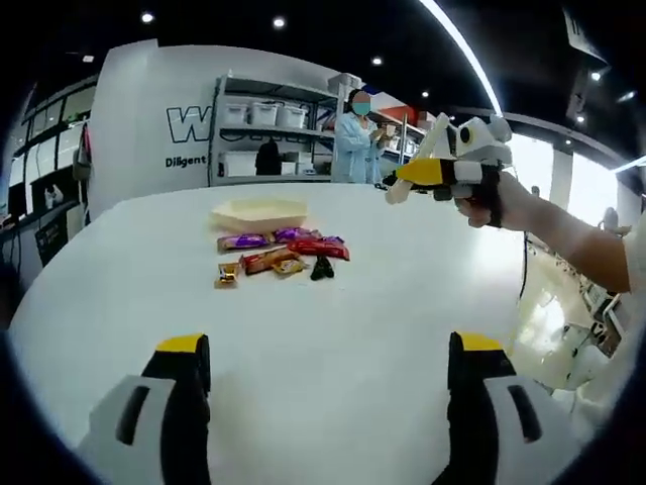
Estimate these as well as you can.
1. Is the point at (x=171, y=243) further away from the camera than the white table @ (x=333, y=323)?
yep
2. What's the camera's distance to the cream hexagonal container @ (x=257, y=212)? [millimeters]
495 millimeters
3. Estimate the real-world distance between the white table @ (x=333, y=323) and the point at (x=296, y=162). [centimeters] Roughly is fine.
281 centimeters
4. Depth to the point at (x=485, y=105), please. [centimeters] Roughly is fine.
303 centimeters
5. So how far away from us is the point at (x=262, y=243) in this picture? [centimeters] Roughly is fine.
32 centimeters
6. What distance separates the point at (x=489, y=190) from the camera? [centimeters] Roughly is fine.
19 centimeters
